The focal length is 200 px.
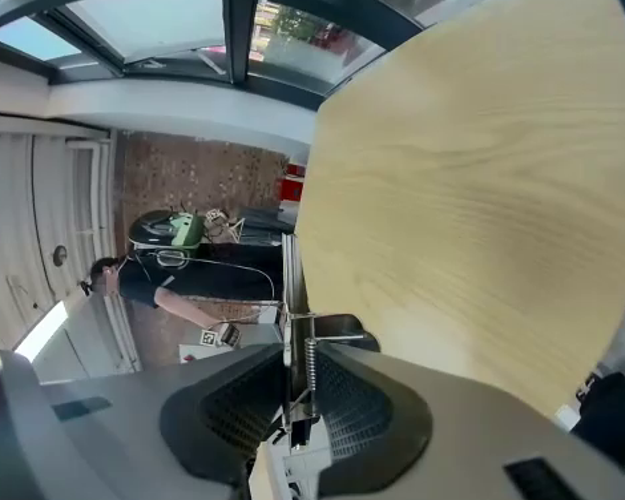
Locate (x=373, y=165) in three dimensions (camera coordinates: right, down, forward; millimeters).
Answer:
(92, -127, 284)

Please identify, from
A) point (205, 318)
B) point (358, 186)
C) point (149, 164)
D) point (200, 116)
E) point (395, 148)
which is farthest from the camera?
point (149, 164)

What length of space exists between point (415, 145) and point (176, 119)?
1674 mm

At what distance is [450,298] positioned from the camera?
16.3 centimetres

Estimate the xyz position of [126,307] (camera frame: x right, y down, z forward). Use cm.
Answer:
(-295.1, 96.2, 243.7)

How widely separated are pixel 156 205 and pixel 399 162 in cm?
291.4

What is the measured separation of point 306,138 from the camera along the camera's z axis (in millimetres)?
1427

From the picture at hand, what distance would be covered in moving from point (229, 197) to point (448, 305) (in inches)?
105.90

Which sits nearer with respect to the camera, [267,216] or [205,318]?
[205,318]

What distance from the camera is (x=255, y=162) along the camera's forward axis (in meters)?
2.412

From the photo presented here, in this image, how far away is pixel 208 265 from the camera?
1046 mm

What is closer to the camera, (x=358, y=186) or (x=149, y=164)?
(x=358, y=186)

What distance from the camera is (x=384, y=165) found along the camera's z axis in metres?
0.259

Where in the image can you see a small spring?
[313,363]

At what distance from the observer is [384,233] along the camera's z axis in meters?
0.256

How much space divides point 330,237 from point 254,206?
2399mm

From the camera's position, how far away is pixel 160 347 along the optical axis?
2834 millimetres

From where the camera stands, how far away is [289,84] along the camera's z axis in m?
1.207
